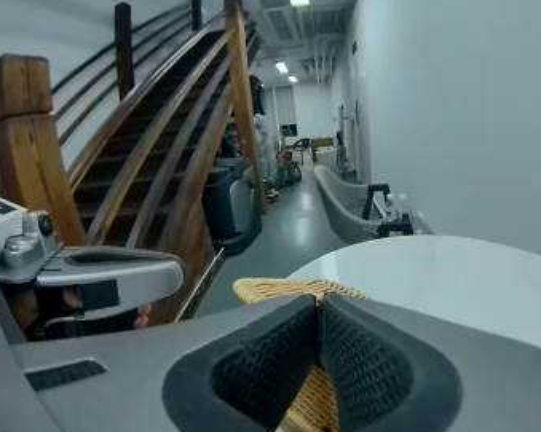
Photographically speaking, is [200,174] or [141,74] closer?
[200,174]

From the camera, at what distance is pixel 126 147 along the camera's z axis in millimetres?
2217

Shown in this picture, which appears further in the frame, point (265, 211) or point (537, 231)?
point (265, 211)

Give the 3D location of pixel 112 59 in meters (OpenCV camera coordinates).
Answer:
(-2.094, -1.855, 2.505)

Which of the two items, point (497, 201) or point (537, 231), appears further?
point (497, 201)

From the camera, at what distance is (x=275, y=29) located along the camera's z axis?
326.3 centimetres

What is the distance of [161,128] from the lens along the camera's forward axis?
3.843 ft

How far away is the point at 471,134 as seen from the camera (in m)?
0.603

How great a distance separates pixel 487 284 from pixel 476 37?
0.723m

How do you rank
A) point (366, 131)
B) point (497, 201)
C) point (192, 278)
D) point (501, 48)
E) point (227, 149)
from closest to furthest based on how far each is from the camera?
1. point (501, 48)
2. point (497, 201)
3. point (192, 278)
4. point (366, 131)
5. point (227, 149)

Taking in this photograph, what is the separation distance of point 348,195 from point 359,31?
7.031ft

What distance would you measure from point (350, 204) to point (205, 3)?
576.1 centimetres

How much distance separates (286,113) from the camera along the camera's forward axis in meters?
4.672

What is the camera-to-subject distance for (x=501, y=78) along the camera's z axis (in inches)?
15.54

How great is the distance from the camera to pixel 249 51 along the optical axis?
3.062 metres

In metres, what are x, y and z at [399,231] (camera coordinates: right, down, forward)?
(0.466, 0.070, 0.809)

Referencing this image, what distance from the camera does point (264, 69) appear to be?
4.316 meters

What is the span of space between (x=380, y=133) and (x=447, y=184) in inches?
47.36

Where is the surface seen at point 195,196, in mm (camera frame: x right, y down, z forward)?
(-526, -125, 1705)

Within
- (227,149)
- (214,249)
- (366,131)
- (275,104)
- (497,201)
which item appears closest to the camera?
(497,201)

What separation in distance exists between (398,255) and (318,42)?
14.291ft

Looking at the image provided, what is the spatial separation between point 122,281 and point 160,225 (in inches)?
58.21

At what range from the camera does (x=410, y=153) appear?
1219mm
